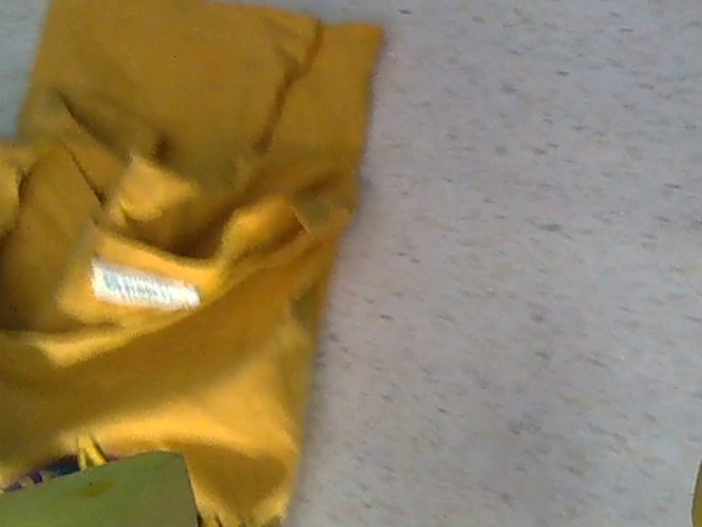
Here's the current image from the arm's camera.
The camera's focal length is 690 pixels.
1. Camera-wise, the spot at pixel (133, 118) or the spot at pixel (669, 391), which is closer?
From the camera's viewpoint, the closer of the spot at pixel (133, 118) and the spot at pixel (669, 391) is the spot at pixel (669, 391).
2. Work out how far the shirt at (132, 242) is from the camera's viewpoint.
The camera depth at the shirt at (132, 242) is 13 inches.
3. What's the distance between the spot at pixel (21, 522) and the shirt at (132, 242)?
A straight line from the spot at pixel (21, 522) to the shirt at (132, 242) would be 11 inches long.
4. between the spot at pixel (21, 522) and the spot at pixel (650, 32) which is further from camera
In this photo, of the spot at pixel (21, 522) and the spot at pixel (650, 32), the more distant one is the spot at pixel (650, 32).
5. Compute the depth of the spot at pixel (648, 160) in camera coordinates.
From where the picture was taken, the spot at pixel (648, 160) is about 12 inches away.
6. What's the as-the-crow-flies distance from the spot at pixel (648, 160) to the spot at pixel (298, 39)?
The segment joining the spot at pixel (648, 160) and the spot at pixel (298, 39) has a length of 7 inches.
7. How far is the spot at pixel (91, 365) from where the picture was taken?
From the lens, the spot at pixel (91, 365) is about 14 inches away.
